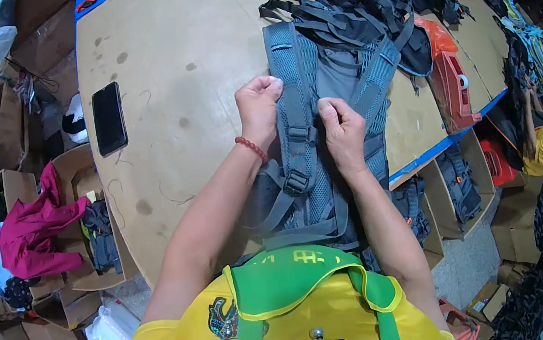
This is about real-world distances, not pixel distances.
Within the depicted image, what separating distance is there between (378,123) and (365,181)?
15.7 cm

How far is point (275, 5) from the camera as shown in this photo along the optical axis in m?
0.469

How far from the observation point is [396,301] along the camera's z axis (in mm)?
201

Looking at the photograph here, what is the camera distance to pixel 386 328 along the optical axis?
16.9cm

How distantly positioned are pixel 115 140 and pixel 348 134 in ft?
1.487

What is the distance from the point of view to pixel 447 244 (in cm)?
129.6

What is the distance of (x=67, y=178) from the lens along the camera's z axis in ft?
3.375

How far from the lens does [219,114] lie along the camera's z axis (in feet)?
1.468

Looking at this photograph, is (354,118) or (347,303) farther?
(354,118)

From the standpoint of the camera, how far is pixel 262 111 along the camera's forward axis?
12.31 inches

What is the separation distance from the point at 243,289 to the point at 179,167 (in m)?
0.291

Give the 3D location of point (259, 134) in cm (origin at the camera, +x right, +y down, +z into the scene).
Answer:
(-1.7, -4.8, 31.5)

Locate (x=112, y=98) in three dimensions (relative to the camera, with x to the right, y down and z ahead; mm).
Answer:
(-361, -170, 412)

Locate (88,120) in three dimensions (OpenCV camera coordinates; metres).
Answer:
(-0.430, -0.126, 0.406)

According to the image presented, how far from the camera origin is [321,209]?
15.17 inches

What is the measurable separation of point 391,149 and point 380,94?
137 millimetres

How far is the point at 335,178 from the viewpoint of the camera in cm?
39.1

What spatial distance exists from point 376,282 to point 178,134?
424mm

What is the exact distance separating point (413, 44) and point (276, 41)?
1.257 feet
